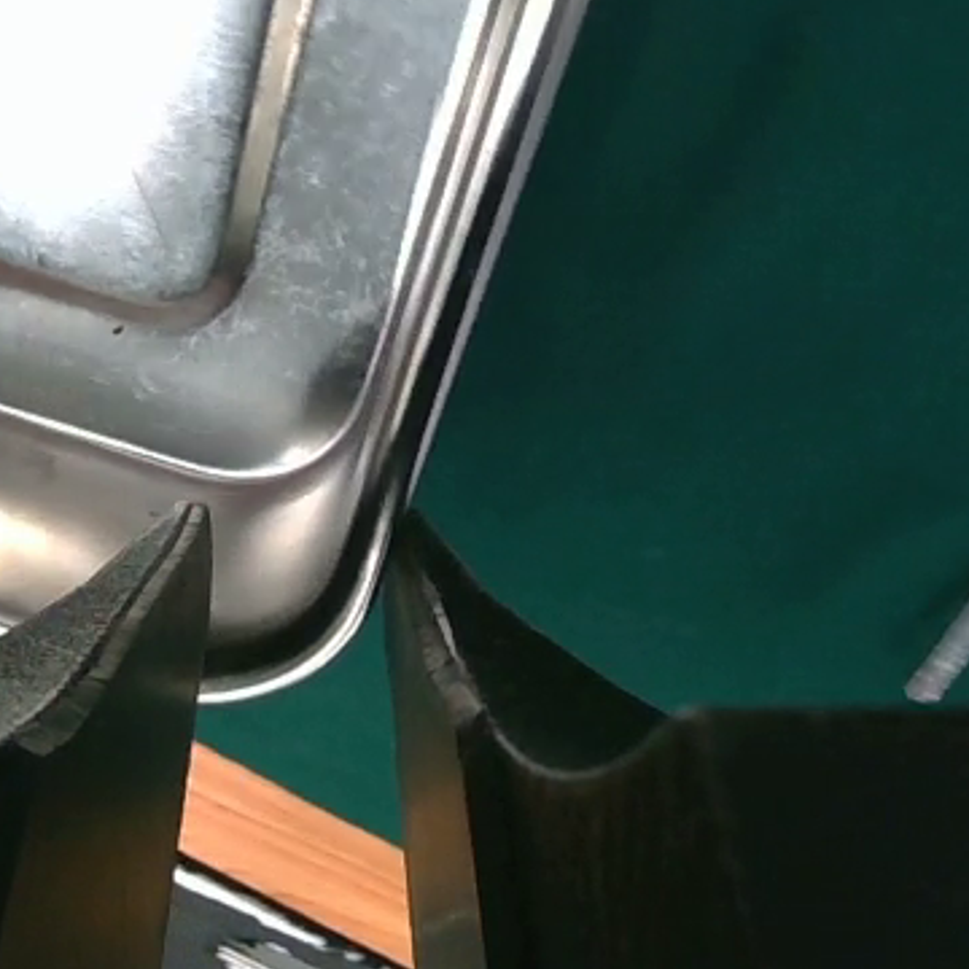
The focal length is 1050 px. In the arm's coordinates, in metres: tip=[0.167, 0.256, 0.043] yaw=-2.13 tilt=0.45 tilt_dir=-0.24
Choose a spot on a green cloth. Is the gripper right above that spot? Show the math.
Green cloth: at (865, 205)
Where the gripper would land: (309, 495)
Gap right in the picture ≈ 0.076 m
Gap up in the picture ≈ 0.044 m
Picture right, in the arm's axes = (cos(yaw), sin(yaw)) = (cos(-2.13), sin(-2.13)) = (-0.531, -0.848)
Picture up, in the arm's axes = (-sin(yaw), cos(yaw)) = (0.848, -0.531)
Move = gap right × picture right + gap up × picture up = 0.076 × (-0.531, -0.848) + 0.044 × (0.848, -0.531) = (-0.003, -0.088) m
New position = tip + move = (0.167, 0.256) + (-0.003, -0.088) = (0.164, 0.168) m
Distance to move = √((-0.003)² + (-0.088)²) = 0.088 m
Lined up (within 0.02 m)? 0.088 ≥ 0.02, so no
